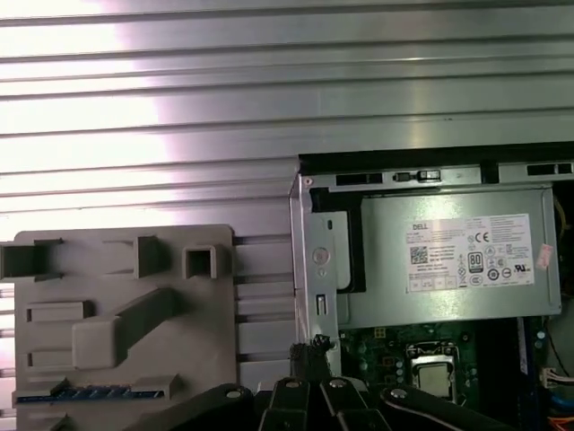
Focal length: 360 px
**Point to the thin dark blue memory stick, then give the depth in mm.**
(91, 393), 334 mm

